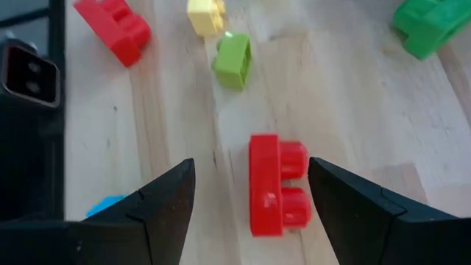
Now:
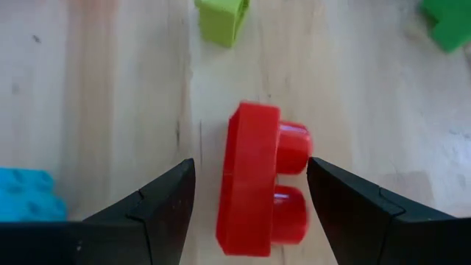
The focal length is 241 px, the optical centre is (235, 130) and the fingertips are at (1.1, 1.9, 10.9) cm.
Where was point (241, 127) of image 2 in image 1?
[254, 152]
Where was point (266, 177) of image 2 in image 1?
[275, 184]
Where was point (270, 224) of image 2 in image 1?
[280, 215]
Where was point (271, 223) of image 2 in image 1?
[281, 214]
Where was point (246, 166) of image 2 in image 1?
[260, 178]
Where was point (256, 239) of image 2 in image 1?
[272, 225]
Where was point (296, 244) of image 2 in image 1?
[303, 227]
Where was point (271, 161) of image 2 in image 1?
[276, 173]
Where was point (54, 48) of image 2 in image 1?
[125, 113]
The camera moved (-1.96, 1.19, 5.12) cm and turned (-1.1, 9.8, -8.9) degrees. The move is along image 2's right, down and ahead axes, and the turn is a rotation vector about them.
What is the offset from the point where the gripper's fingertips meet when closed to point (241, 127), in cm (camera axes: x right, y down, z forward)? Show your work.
Match in image 1: (254, 152)
Lens distortion: small
Without the rotation = (254, 152) rotated by (1.1, -9.8, 8.9) degrees = (210, 147)
Parallax in x = 210 - 241 = -31 px
Pixels from centre = 210 - 235 = -25 px
Depth = (focal length * move right - pixels from centre * move ahead) / parallax = (241 * (-1.96) - (-25) * 5.12) / (-31) = (-472.36 - (-128)) / (-31) = -344.36 / (-31) = 11.1 cm
Right of the camera = (x - centre x) * depth / focal length = (241 - 235) * 11.1 / 241 = 0.3 cm
Down from the camera = (y - centre y) * depth / focal length = (127 - 130) * 11.1 / 241 = -0.1 cm
Offset = (right, down, depth) - fingertips = (0.3, -0.1, 11.1) - (1.1, 1.9, 10.9) = (-0.8, -2.0, 0.2) cm
Would the fingertips close on that exact spot? no
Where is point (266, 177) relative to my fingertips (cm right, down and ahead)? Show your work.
Match in image 1: (275, 184)
Lens distortion: small
Without the rotation = (275, 184) rotated by (1.1, -9.8, 8.9) degrees = (225, 181)
Parallax in x = 225 - 266 = -41 px
Pixels from centre = 225 - 235 = -10 px
Depth = (focal length * move right - pixels from centre * move ahead) / parallax = (241 * (-1.96) - (-10) * 5.12) / (-41) = (-472.36 - (-51.2)) / (-41) = -421.16 / (-41) = 10.3 cm
Right of the camera = (x - centre x) * depth / focal length = (266 - 235) * 10.3 / 241 = 1.3 cm
Down from the camera = (y - centre y) * depth / focal length = (177 - 130) * 10.3 / 241 = 2.0 cm
Offset = (right, down, depth) - fingertips = (1.3, 2.0, 10.3) - (1.1, 1.9, 10.9) = (0.2, 0.1, -0.6) cm
Would the fingertips close on that exact spot? yes
